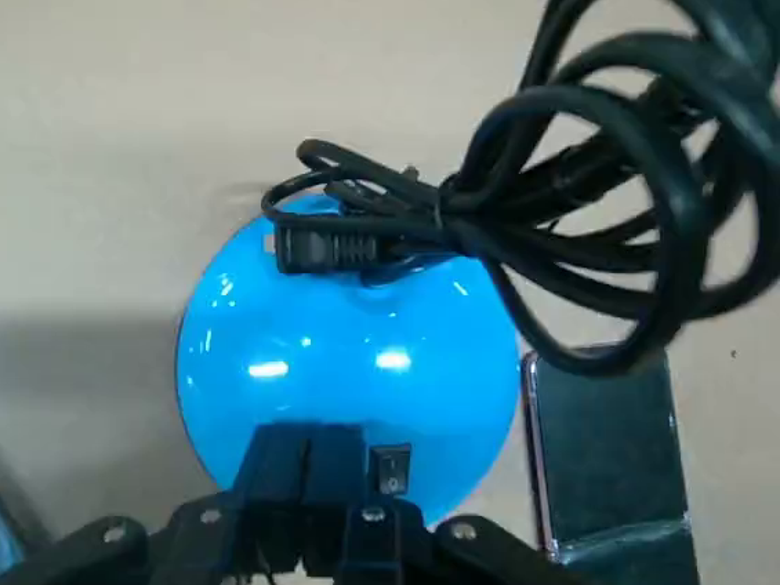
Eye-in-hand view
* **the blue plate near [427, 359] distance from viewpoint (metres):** 0.216
